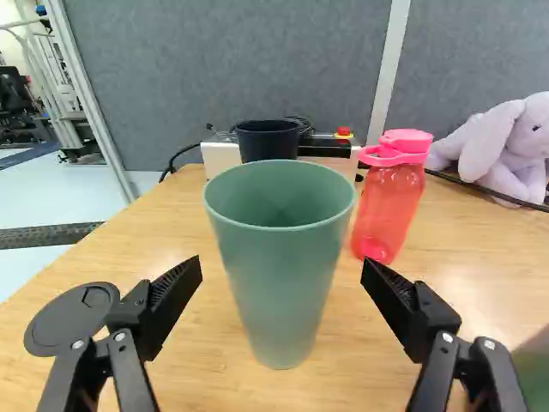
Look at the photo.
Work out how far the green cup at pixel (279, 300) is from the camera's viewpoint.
The camera is 0.116 metres from the green cup at pixel (279, 300).
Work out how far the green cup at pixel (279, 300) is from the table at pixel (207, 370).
The distance is about 0.133 metres.
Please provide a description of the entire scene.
A tall green cup stands on a light wooden table between the two black fingers of a gripper. Behind it are a black cup, a pink translucent bottle, a pale box-shaped device with a red button, and a lavender plush rabbit. Grey partition panels form the backdrop, and a pale floor is visible to the left.
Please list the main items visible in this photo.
Cups, pink bottle, plush rabbit, wooden table, black gripper
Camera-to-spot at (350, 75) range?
0.522 metres, roughly.
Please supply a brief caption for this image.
Gripper facing a green cup on a wooden table
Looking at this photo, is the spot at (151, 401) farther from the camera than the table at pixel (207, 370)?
No.
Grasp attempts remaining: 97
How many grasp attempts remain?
97 grasp attempts
